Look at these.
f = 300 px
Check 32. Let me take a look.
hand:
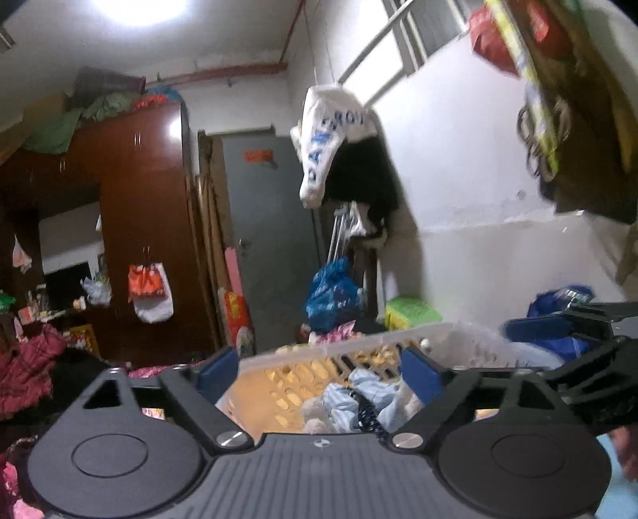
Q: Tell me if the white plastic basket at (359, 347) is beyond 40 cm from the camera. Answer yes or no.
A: No
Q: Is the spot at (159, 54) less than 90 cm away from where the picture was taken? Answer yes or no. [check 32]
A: No
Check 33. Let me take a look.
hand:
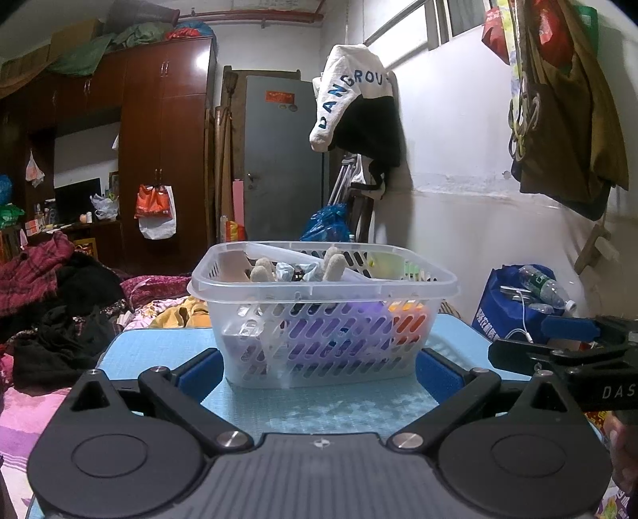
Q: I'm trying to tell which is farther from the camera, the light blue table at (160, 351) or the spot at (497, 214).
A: spot at (497, 214)
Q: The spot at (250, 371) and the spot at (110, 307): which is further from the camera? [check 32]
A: spot at (110, 307)
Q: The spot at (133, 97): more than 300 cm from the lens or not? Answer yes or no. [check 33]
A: No
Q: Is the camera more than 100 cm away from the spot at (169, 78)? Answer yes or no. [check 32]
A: Yes
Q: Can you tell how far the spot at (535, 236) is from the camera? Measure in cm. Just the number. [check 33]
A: 68
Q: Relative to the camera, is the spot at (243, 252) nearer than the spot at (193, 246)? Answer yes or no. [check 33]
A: Yes
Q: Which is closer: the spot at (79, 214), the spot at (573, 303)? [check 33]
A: spot at (573, 303)
